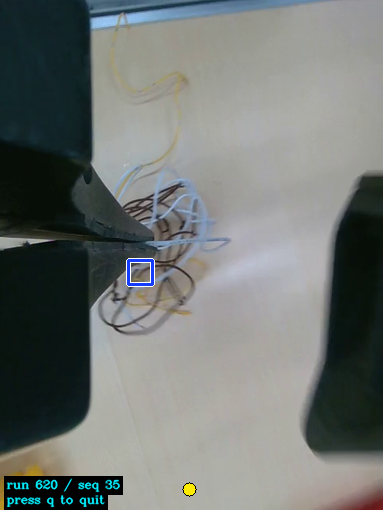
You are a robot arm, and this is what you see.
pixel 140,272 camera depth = 11.0 inches
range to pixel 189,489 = 11.0 inches
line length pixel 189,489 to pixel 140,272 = 7.9 inches
